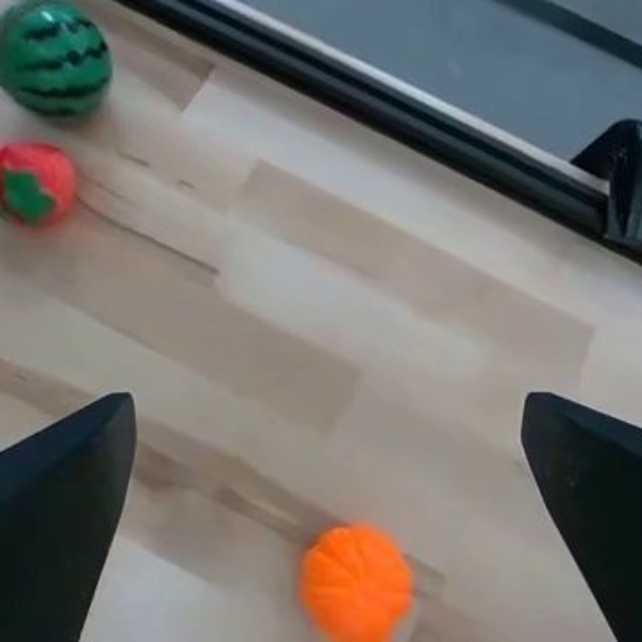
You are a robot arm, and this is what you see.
left or right the striped watermelon near (50, 56): Left
camera range to the striped watermelon near (50, 56): 298 mm
tool-frame up/down offset to the striped watermelon near (50, 56): Up 78 mm
